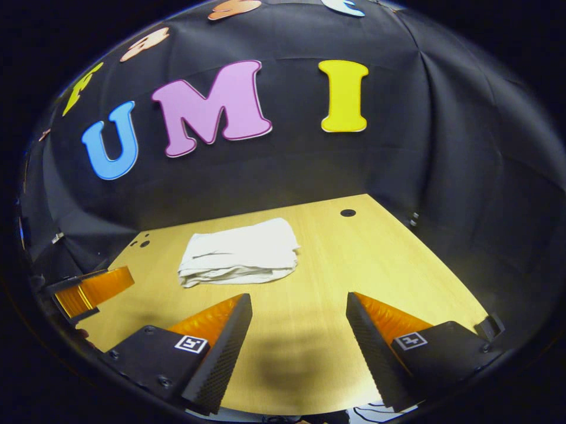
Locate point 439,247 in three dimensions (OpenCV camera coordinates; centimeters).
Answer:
(60.9, 15.5, 54.2)

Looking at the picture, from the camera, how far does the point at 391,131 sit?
550mm

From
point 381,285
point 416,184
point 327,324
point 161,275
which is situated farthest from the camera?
point 416,184

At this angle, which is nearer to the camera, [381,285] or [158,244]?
[381,285]

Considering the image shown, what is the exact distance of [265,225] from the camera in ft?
1.816

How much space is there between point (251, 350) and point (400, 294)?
307 millimetres

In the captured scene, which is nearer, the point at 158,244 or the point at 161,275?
the point at 161,275

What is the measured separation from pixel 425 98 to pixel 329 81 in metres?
0.394

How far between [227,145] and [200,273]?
429 mm

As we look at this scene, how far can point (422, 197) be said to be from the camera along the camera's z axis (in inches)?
24.68

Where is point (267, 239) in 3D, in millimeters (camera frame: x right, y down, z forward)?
(-42, 83, 492)

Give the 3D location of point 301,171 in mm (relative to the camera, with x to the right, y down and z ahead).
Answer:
(63, -159, 642)

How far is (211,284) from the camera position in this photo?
42.2 cm

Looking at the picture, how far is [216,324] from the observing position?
0.093 metres

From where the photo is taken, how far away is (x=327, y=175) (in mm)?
662

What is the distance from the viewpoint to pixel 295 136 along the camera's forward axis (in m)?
0.555

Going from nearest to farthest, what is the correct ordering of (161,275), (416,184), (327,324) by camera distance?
1. (327,324)
2. (161,275)
3. (416,184)

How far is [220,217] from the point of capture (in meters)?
0.738

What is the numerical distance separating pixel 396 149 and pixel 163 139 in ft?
2.747

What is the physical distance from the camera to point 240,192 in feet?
2.210

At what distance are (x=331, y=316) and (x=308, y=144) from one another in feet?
1.795

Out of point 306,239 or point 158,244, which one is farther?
point 158,244

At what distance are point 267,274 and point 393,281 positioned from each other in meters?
0.284
